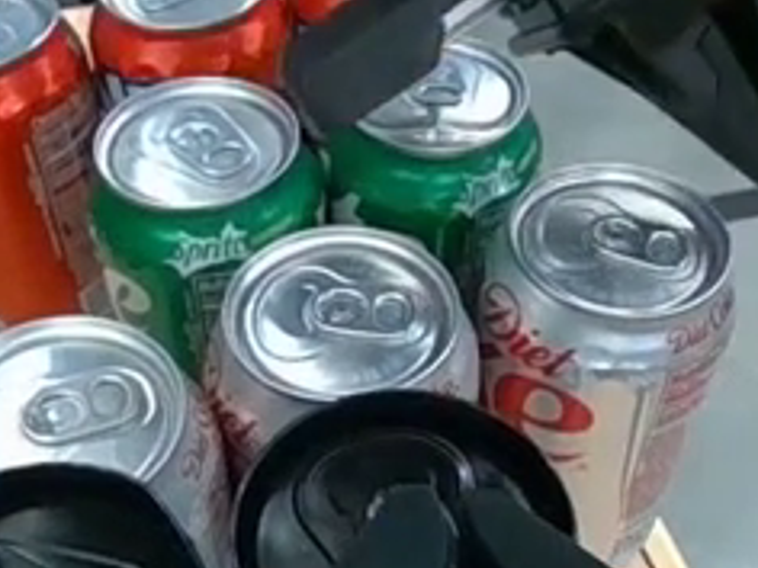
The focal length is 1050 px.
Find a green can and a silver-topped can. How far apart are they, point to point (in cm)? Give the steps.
Green can: pixel (207, 168), depth ≈ 27.0 cm
Silver-topped can: pixel (187, 17), depth ≈ 31.6 cm
Offset across the image ≈ 5.6 cm
Depth offset = 31.6 - 27.0 = 4.6 cm
Straight-line distance = √(offset across the image² + depth offset²) = √(5.6² + 4.6²) = 7.2 cm
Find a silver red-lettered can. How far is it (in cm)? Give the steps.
Location: (608, 280)
Edge pixels: (479, 303), (705, 396)
Apparent span = √((705 - 479)² + (396 - 303)²) = 244 px
Real span ≈ 6.2 cm
Distance = focal length × real span / apparent span = 1050 × 6.2 / 244 = 26.7 cm
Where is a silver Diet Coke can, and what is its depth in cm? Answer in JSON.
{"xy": [65, 393], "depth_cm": 22.8}
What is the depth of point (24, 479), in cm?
16.6
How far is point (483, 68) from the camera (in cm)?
29.8
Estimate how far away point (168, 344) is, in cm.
28.6
